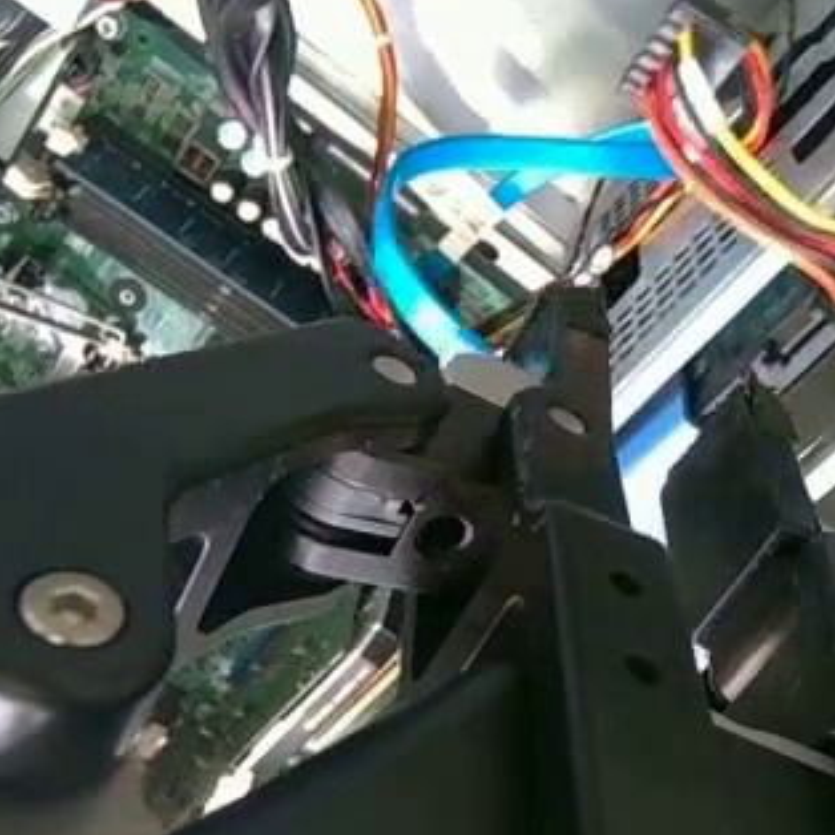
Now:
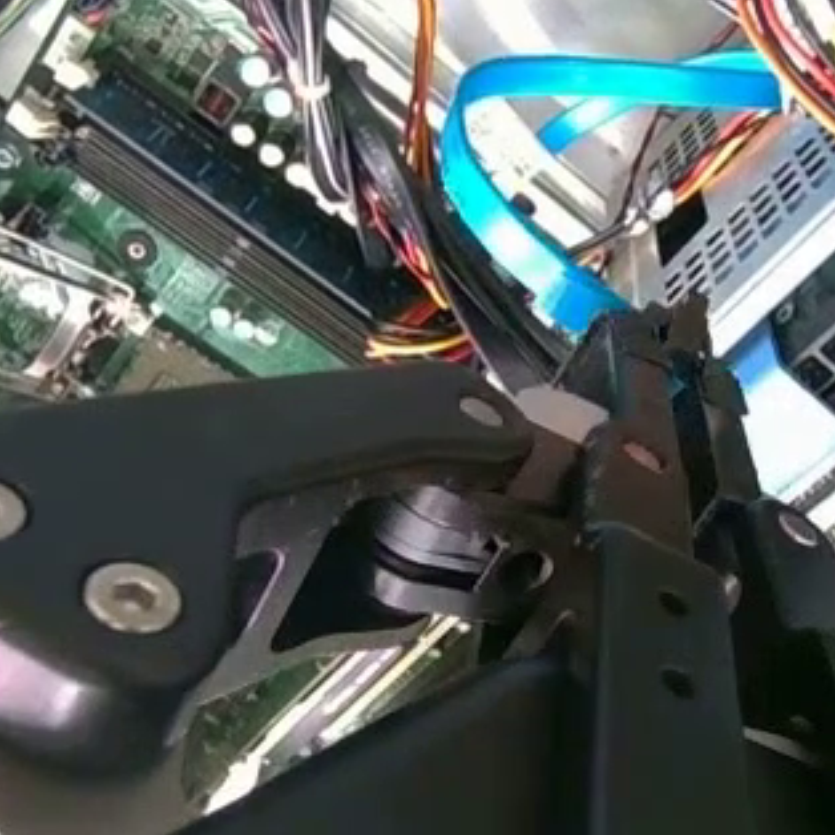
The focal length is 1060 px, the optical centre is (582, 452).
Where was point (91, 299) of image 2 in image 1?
[85, 343]
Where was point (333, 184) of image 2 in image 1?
[300, 242]
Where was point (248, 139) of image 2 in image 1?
[227, 196]
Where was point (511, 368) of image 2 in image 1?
hidden
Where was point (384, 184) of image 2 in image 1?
[346, 243]
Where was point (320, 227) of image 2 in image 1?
[293, 277]
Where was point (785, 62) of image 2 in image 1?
[678, 152]
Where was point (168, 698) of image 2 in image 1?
on the gripper
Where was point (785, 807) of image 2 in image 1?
on the gripper
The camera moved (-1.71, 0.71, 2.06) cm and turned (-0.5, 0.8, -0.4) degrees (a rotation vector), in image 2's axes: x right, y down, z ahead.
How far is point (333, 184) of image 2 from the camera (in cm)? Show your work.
In image 1: (300, 242)
Lens distortion: small
Corrected for the turn = (300, 242) rotated by (0.5, -0.8, 0.4) degrees = (285, 230)
Shift in x = 285 - 333 = -48 px
Pixels from centre = 285 - 582 = -297 px
Depth = (focal length · move right - pixels from centre · move ahead) / shift = (1060 · (-1.71) - (-297) · 2.06) / (-48) = (-1812.6 - (-611.82)) / (-48) = -1200.78 / (-48) = 25.0 cm
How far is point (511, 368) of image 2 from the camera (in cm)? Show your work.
In image 1: hidden, so can't triangulate
Depth by eye ≈ 26.0 cm
